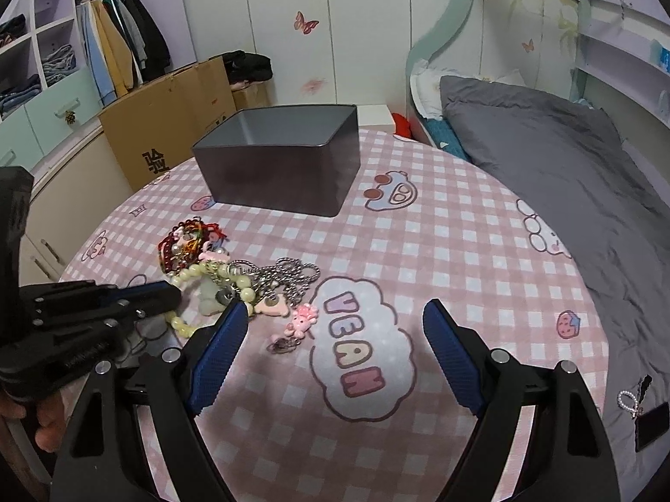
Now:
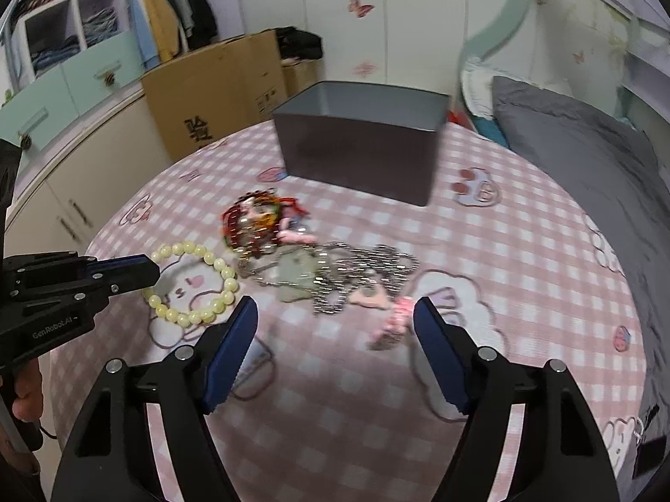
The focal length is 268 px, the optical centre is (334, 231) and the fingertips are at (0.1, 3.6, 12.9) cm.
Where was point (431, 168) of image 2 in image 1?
[337, 180]
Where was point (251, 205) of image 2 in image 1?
[181, 233]
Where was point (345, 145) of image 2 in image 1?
[253, 170]
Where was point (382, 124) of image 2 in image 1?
[278, 146]
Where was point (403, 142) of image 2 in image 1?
[303, 159]
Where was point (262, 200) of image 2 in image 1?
[190, 228]
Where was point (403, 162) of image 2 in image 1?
[303, 179]
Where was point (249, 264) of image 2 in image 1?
[179, 286]
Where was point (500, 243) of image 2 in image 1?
[410, 243]
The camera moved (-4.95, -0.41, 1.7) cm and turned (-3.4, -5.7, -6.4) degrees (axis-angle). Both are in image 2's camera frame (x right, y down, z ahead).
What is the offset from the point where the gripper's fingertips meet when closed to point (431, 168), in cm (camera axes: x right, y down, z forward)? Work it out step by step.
In image 1: (337, 180)
Lens distortion: too large to triangulate
Estimated depth ≈ 18.4 cm
Right of the camera ≈ 7.2 cm
Down from the camera ≈ -4.6 cm
Offset = (right, down, depth) - fingertips = (7.2, -4.6, 18.4) - (0.1, 3.6, 12.9) = (7.1, -8.2, 5.5) cm
Would closing now pinch that exact spot? no
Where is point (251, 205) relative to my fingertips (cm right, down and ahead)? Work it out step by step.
In image 1: (181, 233)
Lens distortion: too large to triangulate
Estimated depth ≈ 21.7 cm
Right of the camera ≈ -7.0 cm
Down from the camera ≈ -2.2 cm
Offset = (right, down, depth) - fingertips = (-7.0, -2.2, 21.7) - (0.1, 3.6, 12.9) = (-7.1, -5.8, 8.8) cm
Would closing now pinch that exact spot? no
